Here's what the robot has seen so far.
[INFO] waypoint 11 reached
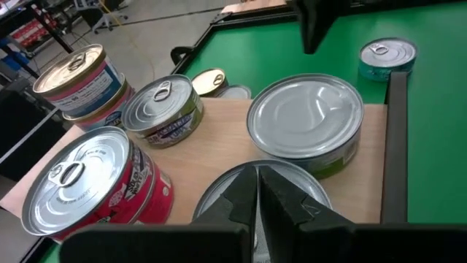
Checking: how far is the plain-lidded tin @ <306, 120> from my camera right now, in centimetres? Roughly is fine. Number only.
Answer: 17
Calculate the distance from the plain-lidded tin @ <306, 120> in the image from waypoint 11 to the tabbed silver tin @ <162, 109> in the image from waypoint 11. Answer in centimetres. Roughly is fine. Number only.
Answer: 15
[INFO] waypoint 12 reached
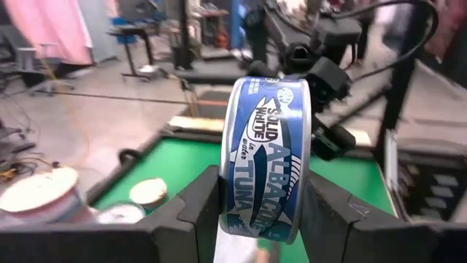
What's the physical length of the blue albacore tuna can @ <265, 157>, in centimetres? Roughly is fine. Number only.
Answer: 7
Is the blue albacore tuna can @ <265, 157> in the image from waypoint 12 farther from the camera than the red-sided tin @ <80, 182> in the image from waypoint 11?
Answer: no
